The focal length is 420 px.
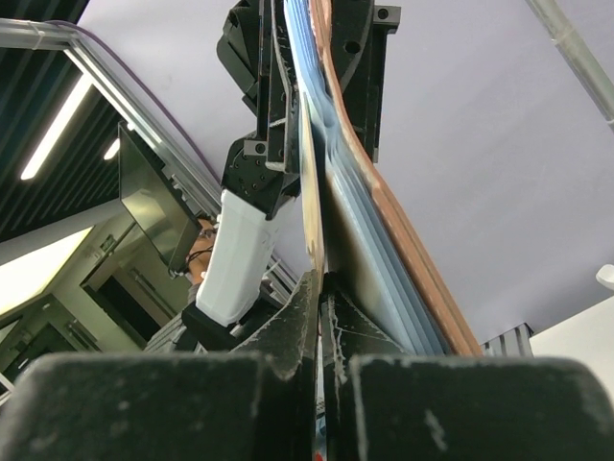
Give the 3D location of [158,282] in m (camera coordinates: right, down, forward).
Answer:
(-1.661, 0.589, 4.731)

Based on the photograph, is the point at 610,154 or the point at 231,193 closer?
the point at 231,193

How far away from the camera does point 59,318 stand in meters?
4.588

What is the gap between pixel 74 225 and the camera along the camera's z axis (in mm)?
4438

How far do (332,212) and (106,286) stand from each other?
514.5 cm

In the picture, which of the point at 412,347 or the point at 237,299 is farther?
the point at 237,299

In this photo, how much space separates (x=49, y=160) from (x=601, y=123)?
3938 mm

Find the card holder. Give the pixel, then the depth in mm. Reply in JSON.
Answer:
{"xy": [371, 182], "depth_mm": 95}

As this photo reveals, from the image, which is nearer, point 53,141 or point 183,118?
point 183,118

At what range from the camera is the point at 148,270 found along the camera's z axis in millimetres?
4734

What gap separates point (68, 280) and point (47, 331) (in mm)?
569

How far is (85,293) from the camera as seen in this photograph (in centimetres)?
465.9

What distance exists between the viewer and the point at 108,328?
4.667 m

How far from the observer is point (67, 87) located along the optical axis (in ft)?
10.036

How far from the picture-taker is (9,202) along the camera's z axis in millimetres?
3535

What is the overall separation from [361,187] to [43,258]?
4987 mm

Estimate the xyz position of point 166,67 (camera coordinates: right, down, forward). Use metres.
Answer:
(-0.248, -0.288, 0.744)

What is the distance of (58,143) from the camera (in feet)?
11.278
